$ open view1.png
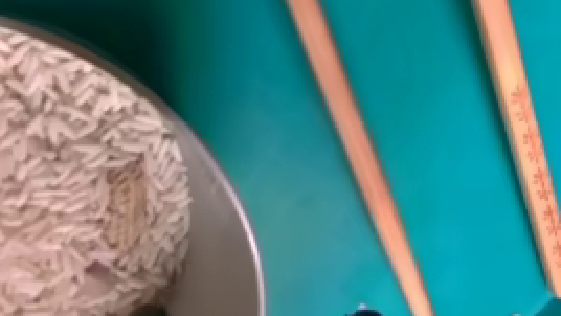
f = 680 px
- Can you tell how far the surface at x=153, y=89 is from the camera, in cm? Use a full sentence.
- In camera coordinates, the surface at x=153, y=89 has a depth of 15.7 centimetres.
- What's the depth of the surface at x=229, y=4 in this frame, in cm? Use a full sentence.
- From the viewpoint of this photo, the surface at x=229, y=4 is 15.2 centimetres away.
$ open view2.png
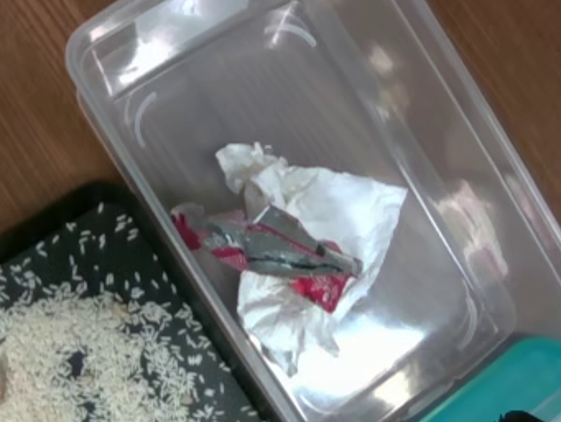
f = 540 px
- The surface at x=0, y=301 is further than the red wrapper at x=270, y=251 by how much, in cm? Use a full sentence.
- The depth offset of the surface at x=0, y=301 relative to the red wrapper at x=270, y=251 is 4.8 centimetres.
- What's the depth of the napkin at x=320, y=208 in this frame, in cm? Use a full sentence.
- From where the picture was taken, the napkin at x=320, y=208 is about 36.0 centimetres away.
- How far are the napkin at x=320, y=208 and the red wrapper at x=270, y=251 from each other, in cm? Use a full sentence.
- The vector from the napkin at x=320, y=208 to the red wrapper at x=270, y=251 has a length of 8.1 centimetres.
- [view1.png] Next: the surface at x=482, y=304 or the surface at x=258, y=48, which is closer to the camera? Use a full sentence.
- Between the surface at x=482, y=304 and the surface at x=258, y=48, the one closer to the camera is the surface at x=258, y=48.
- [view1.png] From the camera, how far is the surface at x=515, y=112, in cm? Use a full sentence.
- The z-distance from the camera to the surface at x=515, y=112 is 16.2 centimetres.
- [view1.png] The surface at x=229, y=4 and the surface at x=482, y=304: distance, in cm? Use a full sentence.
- Measured in 3D, the distance from the surface at x=229, y=4 to the surface at x=482, y=304 is 11.3 centimetres.
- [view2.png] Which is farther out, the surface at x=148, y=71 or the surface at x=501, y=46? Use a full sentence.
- In terms of distance to the camera, between the surface at x=148, y=71 and the surface at x=501, y=46 the larger belongs to the surface at x=501, y=46.
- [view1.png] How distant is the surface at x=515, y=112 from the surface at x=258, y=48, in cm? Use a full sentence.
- The straight-line distance between the surface at x=258, y=48 and the surface at x=515, y=112 is 6.3 centimetres.
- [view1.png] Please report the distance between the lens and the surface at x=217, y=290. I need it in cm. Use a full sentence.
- Seen from the camera, the surface at x=217, y=290 lies at a depth of 15.2 centimetres.
